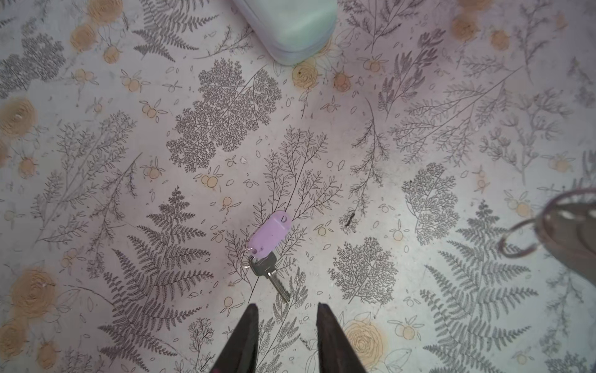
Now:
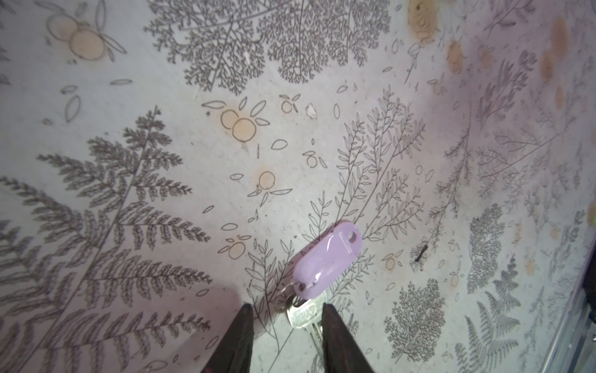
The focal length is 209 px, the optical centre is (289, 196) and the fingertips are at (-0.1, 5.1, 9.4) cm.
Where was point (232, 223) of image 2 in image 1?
[214, 225]
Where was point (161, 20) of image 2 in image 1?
[174, 153]
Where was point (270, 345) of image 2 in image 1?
[246, 286]
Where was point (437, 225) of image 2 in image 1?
[361, 196]
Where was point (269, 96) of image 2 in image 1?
[220, 162]
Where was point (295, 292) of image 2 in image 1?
[252, 255]
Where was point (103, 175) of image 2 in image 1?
[164, 217]
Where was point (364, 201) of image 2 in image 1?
[289, 196]
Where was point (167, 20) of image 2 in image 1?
[176, 152]
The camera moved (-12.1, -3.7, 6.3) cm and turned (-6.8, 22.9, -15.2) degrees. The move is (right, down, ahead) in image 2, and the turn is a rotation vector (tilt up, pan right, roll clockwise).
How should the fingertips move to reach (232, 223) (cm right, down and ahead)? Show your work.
Match in image 1: (214, 225)
Lens distortion: small
With the camera's turn undone = (214, 225) rotated by (6.8, -22.9, 15.2) degrees = (95, 165)
Shift in x = 95 − 232 = -137 px
Pixels from centre = 95 − 289 = -194 px
Depth = (focal length × move right − pixels from centre × move ahead) ÷ shift = (209 × (-12.1) − (-194) × 6.3) ÷ (-137) = (-2528.9 − (-1222.2)) ÷ (-137) = -1306.7 ÷ (-137) = 9.5 cm
Right of the camera = (x − centre x) × depth ÷ focal length = (232 − 289) × 9.5 ÷ 209 = -2.6 cm
Down from the camera = (y − centre y) × depth ÷ focal length = (223 − 196) × 9.5 ÷ 209 = 1.2 cm
From the fingertips = (right, down, depth) − fingertips = (-2.6, 1.2, 9.5) − (-0.1, 5.1, 9.4) = (-2.5, -3.9, 0.1) cm
Between the fingers? no
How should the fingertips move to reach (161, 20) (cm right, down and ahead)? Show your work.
Match in image 1: (174, 153)
Lens distortion: small
With the camera's turn undone = (174, 153) rotated by (6.8, -22.9, 15.2) degrees = (44, 46)
Shift in x = 44 − 161 = -117 px
Pixels from centre = 44 − 289 = -245 px
Depth = (focal length × move right − pixels from centre × move ahead) ÷ shift = (209 × (-12.1) − (-245) × 6.3) ÷ (-117) = (-2528.9 − (-1543.5)) ÷ (-117) = -985.4 ÷ (-117) = 8.4 cm
Right of the camera ≈ -5.2 cm
Down from the camera ≈ -6.7 cm
From the fingertips = (right, down, depth) − fingertips = (-5.2, -6.7, 8.4) − (-0.1, 5.1, 9.4) = (-5.1, -11.8, -1.0) cm
Between the fingers? no
